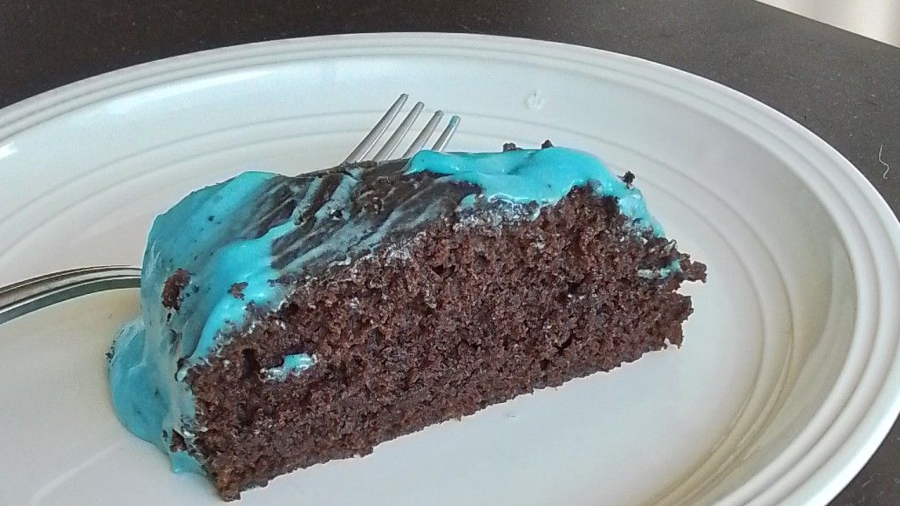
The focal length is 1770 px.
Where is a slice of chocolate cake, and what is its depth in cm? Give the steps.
Pixel: (381, 302)
Opposite edges: (109, 365), (664, 239)
Size in pixels = √((664 − 109)² + (365 − 239)²) = 569 px
Real size ≈ 12.3 cm
Depth = focal length × real size ÷ size in pixels = 1770 × 12.3 ÷ 569 = 38.3 cm
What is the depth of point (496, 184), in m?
0.388
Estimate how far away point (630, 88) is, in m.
0.448
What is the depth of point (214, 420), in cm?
35.9
